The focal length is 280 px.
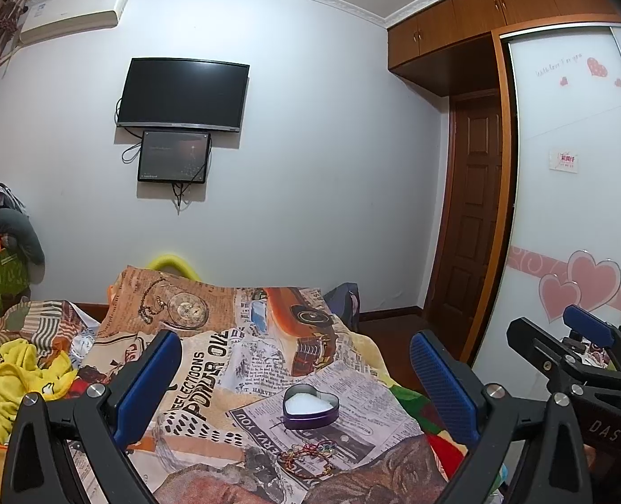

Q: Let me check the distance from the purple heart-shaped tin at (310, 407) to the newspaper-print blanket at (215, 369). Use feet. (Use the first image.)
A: 0.7 ft
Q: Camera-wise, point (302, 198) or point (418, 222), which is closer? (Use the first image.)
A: Point (302, 198)
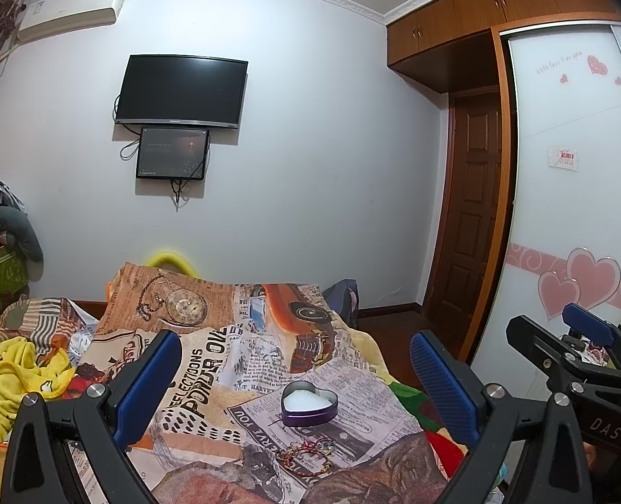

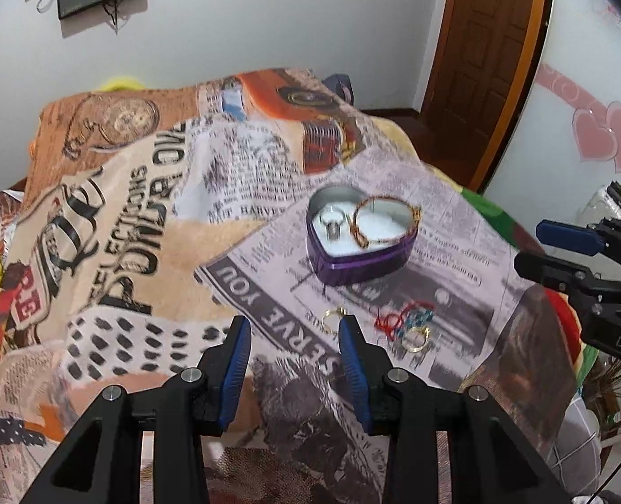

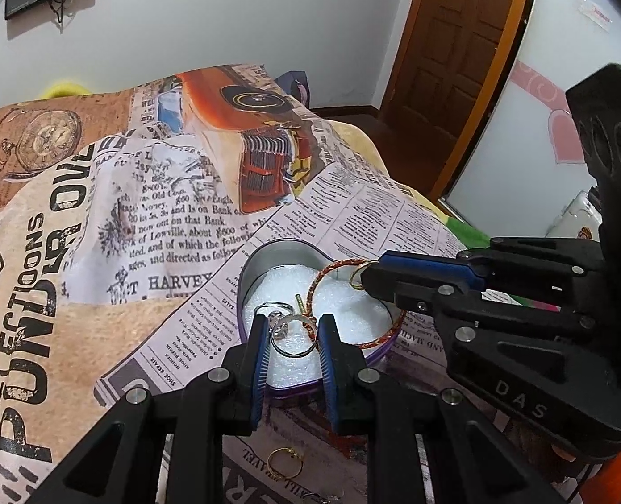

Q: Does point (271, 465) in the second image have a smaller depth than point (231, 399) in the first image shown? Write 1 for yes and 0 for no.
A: 1
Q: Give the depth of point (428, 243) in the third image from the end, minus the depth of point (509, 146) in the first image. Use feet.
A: 4.3 ft
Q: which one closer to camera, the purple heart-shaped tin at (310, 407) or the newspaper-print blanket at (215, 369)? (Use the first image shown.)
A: The purple heart-shaped tin
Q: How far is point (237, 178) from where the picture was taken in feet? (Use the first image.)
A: 5.0 ft
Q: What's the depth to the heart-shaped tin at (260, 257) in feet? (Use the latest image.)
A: 0.6 ft
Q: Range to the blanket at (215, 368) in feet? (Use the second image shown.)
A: 1.6 ft
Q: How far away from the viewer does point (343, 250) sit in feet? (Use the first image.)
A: 6.3 ft
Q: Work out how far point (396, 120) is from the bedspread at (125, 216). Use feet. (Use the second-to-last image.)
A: 6.9 ft
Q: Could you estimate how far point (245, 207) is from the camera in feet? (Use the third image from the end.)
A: 5.2 ft
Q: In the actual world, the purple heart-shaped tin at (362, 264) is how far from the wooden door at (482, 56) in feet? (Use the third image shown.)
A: 6.4 ft
